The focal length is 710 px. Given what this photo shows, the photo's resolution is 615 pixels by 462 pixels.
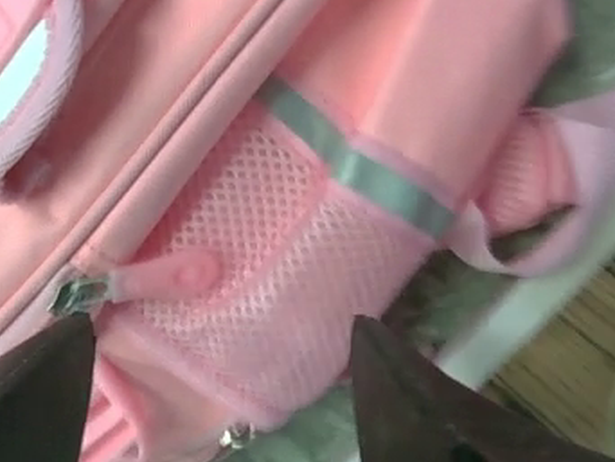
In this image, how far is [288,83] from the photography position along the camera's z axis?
0.18 meters

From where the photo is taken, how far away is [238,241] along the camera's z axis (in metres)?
0.18

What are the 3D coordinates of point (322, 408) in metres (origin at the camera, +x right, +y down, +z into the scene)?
(0.006, 0.069, 0.276)

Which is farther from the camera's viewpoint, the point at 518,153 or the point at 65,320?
the point at 518,153

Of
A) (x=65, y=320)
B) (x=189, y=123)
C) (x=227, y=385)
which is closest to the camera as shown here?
(x=65, y=320)

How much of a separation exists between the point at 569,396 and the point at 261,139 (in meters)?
0.11

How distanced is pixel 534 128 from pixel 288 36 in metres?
0.07

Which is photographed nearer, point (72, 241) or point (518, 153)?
point (72, 241)

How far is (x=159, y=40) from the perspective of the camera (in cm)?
16.6

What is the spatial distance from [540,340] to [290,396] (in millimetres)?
73

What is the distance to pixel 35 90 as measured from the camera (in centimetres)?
15.8

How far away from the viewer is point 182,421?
196 millimetres

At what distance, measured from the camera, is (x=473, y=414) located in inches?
3.71

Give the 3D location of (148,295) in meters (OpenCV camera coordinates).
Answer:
(-0.041, 0.017, 0.180)

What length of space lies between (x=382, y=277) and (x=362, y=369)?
0.06 m

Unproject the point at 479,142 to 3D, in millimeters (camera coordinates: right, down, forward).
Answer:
(43, -22, 185)

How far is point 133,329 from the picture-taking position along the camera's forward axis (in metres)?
0.18

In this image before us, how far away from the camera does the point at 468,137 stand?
0.18 meters

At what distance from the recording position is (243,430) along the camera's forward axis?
201 mm

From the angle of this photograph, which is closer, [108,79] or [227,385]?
[108,79]

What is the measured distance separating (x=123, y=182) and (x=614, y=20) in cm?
16.2

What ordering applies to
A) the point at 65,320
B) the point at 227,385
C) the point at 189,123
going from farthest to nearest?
1. the point at 227,385
2. the point at 189,123
3. the point at 65,320

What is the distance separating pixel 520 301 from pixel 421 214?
47 millimetres
